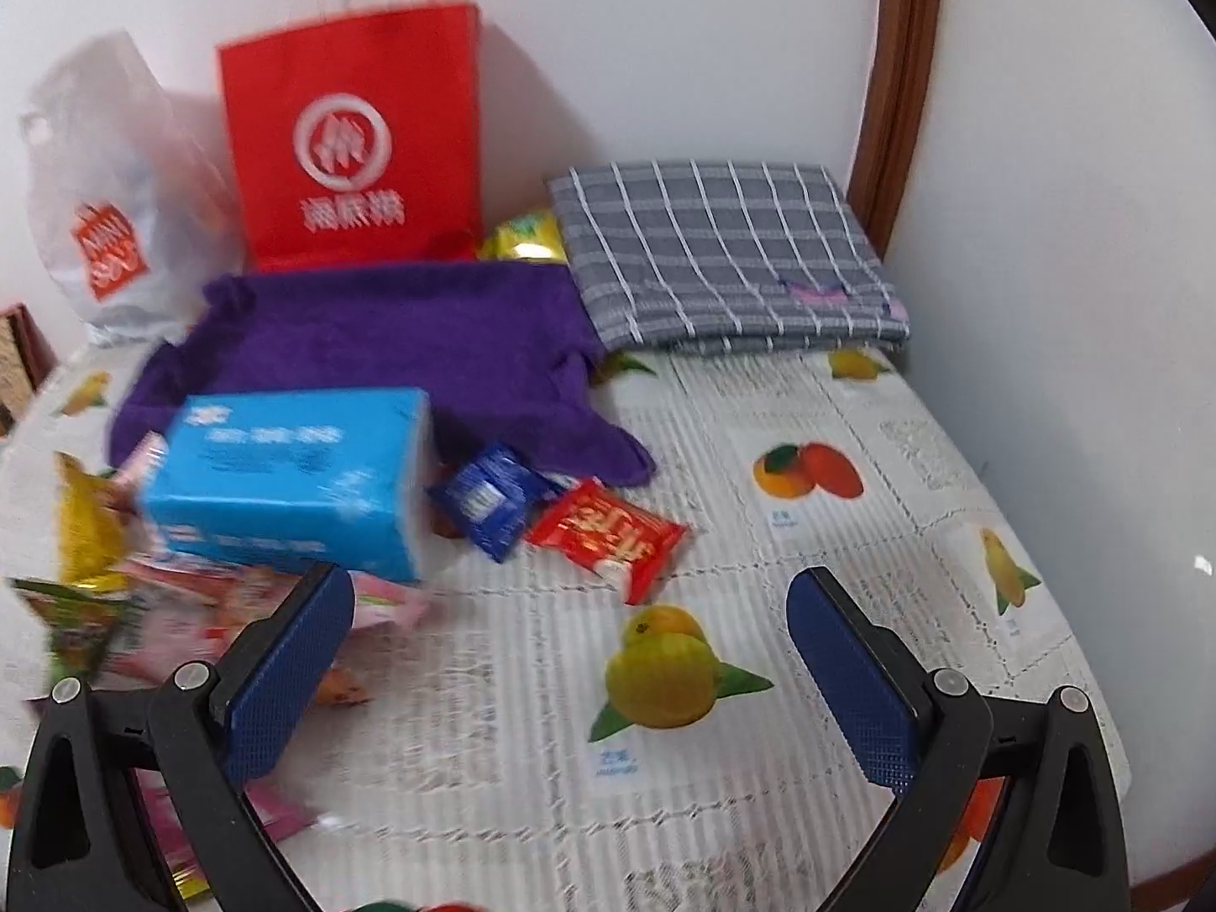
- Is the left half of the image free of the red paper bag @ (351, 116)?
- no
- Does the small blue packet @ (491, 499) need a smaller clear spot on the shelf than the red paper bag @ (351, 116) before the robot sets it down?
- yes
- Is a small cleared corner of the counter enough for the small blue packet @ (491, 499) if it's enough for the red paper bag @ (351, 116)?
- yes
